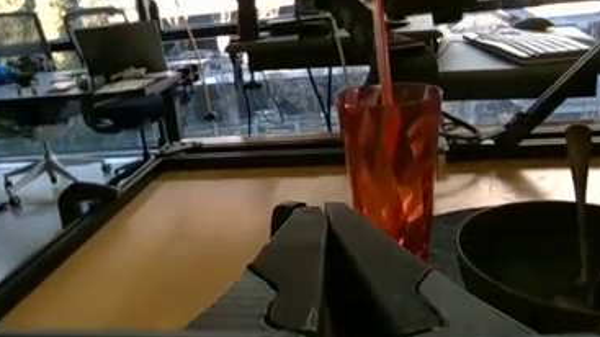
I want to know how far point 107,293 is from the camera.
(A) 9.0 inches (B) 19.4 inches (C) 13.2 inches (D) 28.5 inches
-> (B)
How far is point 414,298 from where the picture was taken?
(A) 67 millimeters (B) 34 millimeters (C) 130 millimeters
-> (A)
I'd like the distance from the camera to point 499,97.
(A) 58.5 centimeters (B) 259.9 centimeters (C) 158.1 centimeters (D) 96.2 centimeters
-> (D)
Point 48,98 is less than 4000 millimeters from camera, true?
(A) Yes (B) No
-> (A)
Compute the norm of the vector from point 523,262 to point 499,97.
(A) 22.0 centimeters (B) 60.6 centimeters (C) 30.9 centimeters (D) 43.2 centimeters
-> (B)
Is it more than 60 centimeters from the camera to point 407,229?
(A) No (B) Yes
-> (A)
